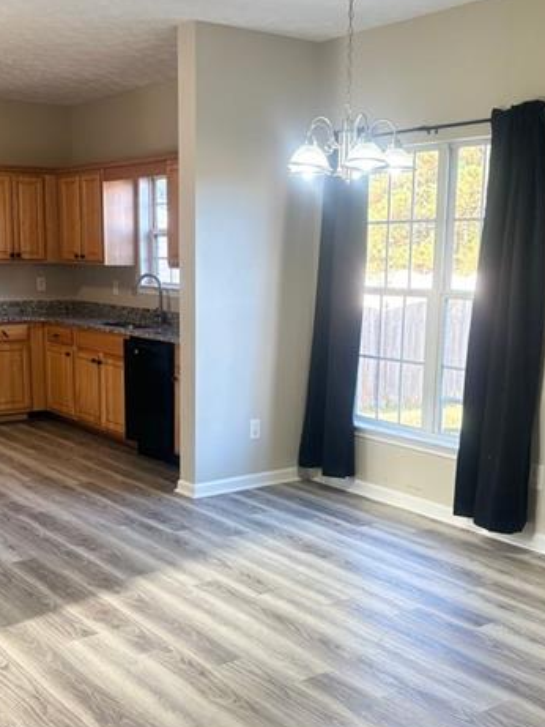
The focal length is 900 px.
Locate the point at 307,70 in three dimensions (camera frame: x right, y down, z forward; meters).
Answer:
(0.22, -1.86, 5.86)

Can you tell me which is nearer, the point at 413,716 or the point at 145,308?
the point at 413,716

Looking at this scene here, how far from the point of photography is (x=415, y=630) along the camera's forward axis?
3671 mm

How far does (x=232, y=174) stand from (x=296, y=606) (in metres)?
2.80

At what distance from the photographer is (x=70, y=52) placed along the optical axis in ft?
20.2

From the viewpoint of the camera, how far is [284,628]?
3.67 metres

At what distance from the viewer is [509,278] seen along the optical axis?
4627 millimetres

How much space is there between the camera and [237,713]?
298 centimetres

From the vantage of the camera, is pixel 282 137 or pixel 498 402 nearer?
pixel 498 402

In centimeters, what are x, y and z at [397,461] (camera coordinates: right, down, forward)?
(77, 61, 553)

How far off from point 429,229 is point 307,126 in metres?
1.12

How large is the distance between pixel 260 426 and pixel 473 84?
2.42 m

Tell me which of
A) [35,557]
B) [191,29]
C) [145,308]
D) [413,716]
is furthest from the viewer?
[145,308]

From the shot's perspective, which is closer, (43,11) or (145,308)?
(43,11)

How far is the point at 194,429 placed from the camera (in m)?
5.59

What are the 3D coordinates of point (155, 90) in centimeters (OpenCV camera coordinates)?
(-93, -216, 730)

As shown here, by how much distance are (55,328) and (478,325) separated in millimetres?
4253

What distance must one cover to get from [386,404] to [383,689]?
2.71 metres

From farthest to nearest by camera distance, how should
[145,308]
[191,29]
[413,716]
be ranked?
[145,308]
[191,29]
[413,716]

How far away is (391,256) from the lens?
219 inches

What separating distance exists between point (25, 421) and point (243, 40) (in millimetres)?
4040

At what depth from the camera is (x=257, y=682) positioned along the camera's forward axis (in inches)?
126

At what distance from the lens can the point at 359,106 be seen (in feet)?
18.4
